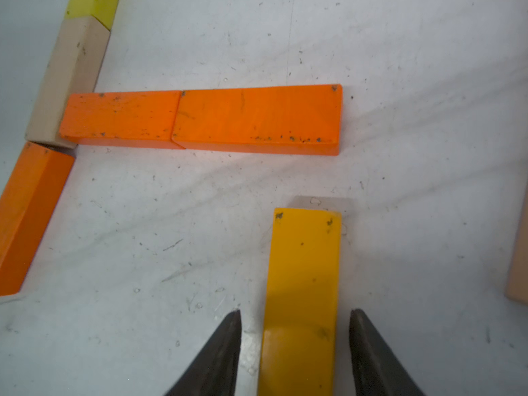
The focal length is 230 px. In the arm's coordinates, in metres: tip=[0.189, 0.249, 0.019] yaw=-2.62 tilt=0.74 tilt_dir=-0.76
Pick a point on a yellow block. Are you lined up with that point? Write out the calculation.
Yellow block: pixel (298, 343)
Where the gripper would land if lowered vertically: (296, 322)
Gap right in the picture ≈ 0.004 m
Gap up in the picture ≈ -0.003 m
Picture right, in the arm's axes = (cos(yaw), sin(yaw)) = (cos(-2.62), sin(-2.62)) = (-0.867, -0.498)
Picture up, in the arm's axes = (-sin(yaw), cos(yaw)) = (0.498, -0.867)
Move = gap right · picture right + gap up · picture up = 0.004 · (-0.867, -0.498) + (-0.003) · (0.498, -0.867) = (-0.005, 0.001) m
New position = tip + move = (0.189, 0.249) + (-0.005, 0.001) = (0.184, 0.250) m
Distance to move = √((-0.005)² + 0.001²) = 0.005 m
Lined up (within 0.02 m)? 0.005 < 0.02, so yes
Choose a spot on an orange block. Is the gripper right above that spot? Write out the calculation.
Orange block: pixel (274, 119)
Where the gripper would land if lowered vertically: (296, 322)
Gap right in the picture ≈ -0.009 m
Gap up in the picture ≈ 0.083 m
Picture right, in the arm's axes = (cos(yaw), sin(yaw)) = (cos(-2.62), sin(-2.62)) = (-0.867, -0.498)
Picture up, in the arm's axes = (-sin(yaw), cos(yaw)) = (0.498, -0.867)
Move = gap right · picture right + gap up · picture up = -0.009 · (-0.867, -0.498) + 0.083 · (0.498, -0.867) = (0.049, -0.067) m
New position = tip + move = (0.189, 0.249) + (0.049, -0.067) = (0.238, 0.182) m
Distance to move = √(0.049² + (-0.067)²) = 0.083 m
Lined up (within 0.02 m)? 0.083 ≥ 0.02, so no
